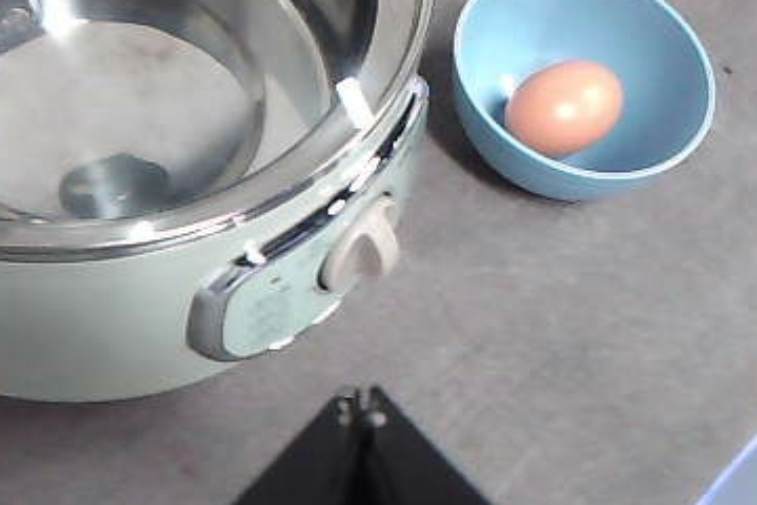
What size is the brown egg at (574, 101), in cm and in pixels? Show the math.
Actual span ≈ 5.2 cm
Edges: (514, 136), (616, 78)
Span in pixels = √((616 − 514)² + (136 − 78)²) = 117 px
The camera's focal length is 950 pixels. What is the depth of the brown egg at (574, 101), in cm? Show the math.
Depth = focal length × actual span ÷ span in pixels = 950 × 5.2 ÷ 117 = 42.2 cm
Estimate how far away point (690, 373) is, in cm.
41.9
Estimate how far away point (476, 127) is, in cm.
42.0
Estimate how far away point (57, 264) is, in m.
0.26
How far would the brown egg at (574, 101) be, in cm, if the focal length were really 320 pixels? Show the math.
Depth = focal length × actual span ÷ span in pixels = 320 × 5.2 ÷ 117 = 14.2 cm
